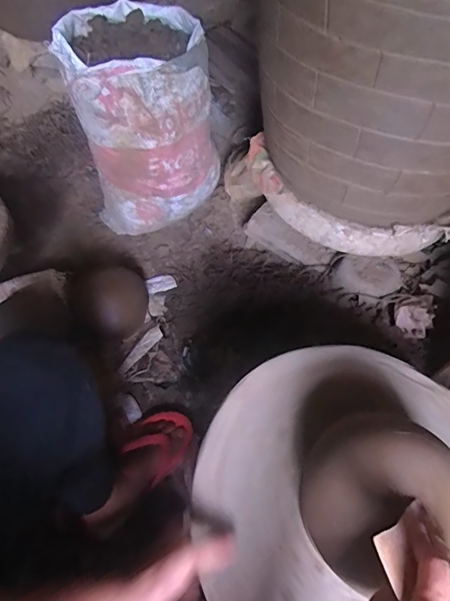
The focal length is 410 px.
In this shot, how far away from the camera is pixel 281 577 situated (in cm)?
40.9

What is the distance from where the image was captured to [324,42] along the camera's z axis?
1.498ft

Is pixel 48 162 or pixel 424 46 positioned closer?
pixel 424 46

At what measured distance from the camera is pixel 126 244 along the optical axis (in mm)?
985

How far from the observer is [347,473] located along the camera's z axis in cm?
36.4

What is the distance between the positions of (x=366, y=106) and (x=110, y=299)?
1.805 feet

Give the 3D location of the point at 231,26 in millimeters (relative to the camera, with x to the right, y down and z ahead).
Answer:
(18, -825, 1217)

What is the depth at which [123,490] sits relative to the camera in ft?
2.12

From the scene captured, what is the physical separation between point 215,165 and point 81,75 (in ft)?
1.19

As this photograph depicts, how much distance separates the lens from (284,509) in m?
0.43

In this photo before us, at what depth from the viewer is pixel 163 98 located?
752mm

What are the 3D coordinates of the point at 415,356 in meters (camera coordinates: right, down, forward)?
(0.335, 0.097, 0.733)

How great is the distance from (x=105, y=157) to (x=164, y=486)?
66.1 centimetres

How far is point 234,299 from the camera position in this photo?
2.808ft

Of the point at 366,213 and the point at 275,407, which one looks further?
the point at 366,213

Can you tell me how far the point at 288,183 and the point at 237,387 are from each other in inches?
15.35

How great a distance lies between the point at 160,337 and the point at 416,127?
0.58m

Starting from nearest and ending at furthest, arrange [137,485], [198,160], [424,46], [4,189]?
[424,46], [137,485], [198,160], [4,189]

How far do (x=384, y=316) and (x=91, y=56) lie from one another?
70.4cm

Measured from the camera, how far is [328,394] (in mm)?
491

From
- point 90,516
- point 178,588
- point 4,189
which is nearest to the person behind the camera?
point 178,588

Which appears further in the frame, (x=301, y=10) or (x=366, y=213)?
(x=366, y=213)

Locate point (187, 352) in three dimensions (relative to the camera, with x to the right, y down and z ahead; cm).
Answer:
(-7.3, 10.0, 80.2)
